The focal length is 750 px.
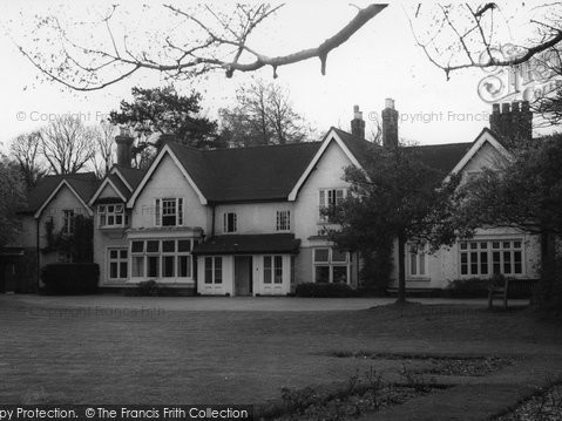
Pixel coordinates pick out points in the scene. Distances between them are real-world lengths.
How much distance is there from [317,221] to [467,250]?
27.4ft

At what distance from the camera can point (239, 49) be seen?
32.4 ft

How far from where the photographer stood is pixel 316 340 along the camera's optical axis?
65.4 ft

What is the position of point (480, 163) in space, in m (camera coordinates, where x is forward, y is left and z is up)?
(37.59, -9.98, 2.35)

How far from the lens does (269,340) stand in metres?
19.9

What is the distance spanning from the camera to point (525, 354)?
1667 cm

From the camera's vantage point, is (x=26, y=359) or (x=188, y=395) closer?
(x=188, y=395)

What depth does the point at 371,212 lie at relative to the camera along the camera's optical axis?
26.9 m

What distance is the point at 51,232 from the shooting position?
50.1m

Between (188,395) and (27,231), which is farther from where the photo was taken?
(27,231)

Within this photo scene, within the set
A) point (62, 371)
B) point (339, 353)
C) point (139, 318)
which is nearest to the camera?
point (62, 371)

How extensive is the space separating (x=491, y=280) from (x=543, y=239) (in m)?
9.98

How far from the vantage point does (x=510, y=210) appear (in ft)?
75.9

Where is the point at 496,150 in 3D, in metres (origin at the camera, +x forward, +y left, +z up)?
(36.18, -10.39, 2.88)

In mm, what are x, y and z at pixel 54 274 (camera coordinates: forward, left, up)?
(44595, 13383, -3814)

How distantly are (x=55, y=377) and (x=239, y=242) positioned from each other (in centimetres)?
3011

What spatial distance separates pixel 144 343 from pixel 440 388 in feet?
30.8

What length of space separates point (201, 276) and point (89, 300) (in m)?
6.82

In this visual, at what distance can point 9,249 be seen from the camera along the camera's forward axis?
50.7 metres

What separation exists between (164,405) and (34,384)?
3018 mm

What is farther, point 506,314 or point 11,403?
point 506,314

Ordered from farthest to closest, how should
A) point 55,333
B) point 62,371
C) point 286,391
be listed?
point 55,333, point 62,371, point 286,391

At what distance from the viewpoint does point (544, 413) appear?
32.2ft
